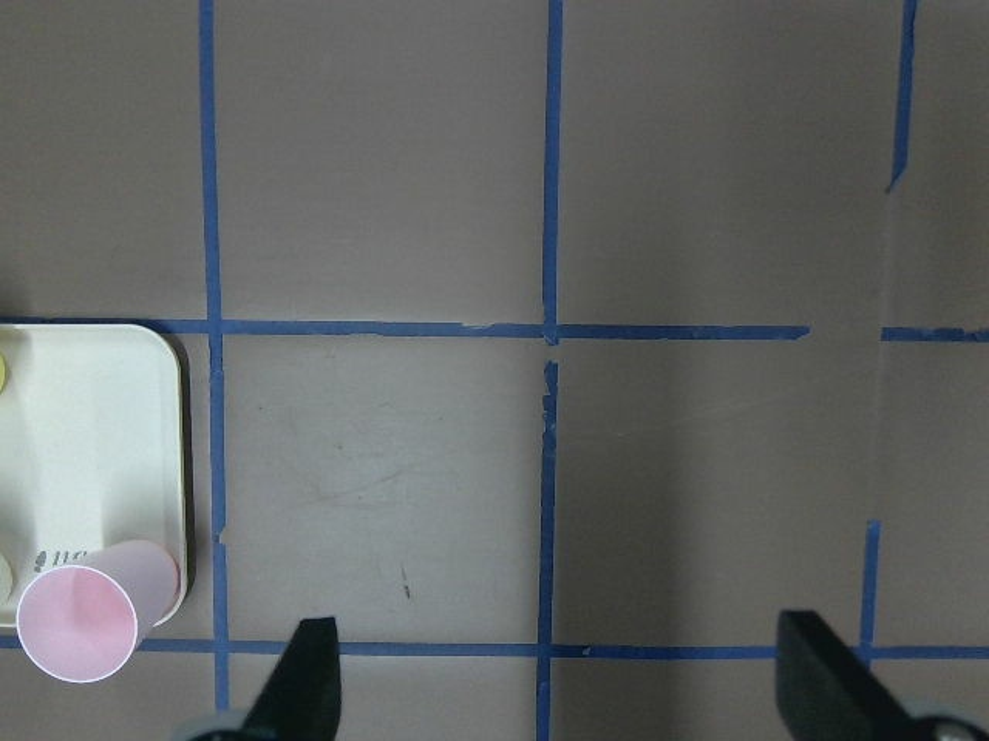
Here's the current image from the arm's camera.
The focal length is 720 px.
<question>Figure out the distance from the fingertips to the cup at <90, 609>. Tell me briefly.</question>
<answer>It measures 44.2 centimeters.</answer>
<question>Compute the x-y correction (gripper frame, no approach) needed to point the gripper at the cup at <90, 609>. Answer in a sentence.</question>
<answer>It's 28.9 centimeters left and 13.7 centimeters down in the gripper's frame.</answer>
